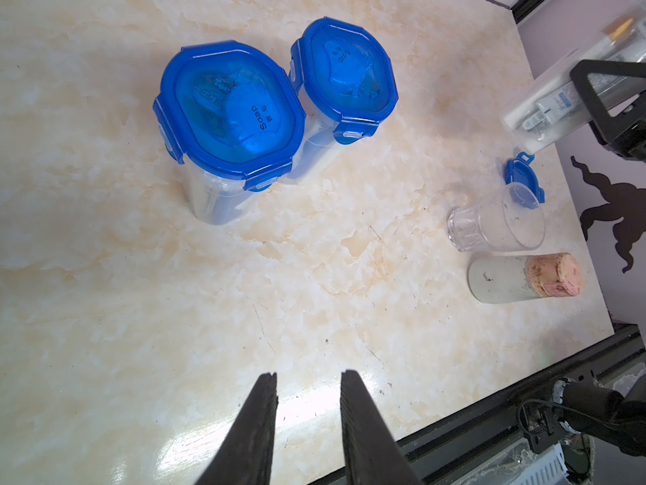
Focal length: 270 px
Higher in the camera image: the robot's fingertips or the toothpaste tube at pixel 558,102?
the toothpaste tube at pixel 558,102
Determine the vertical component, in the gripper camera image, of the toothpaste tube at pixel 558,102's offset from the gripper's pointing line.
7.4 cm up
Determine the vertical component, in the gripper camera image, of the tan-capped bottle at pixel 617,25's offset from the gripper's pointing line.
13.8 cm up
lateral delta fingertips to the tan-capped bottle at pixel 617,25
30.6 cm to the right
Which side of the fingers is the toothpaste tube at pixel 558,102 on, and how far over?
27.9 cm to the right
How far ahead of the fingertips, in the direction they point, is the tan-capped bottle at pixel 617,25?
around 26.1 cm
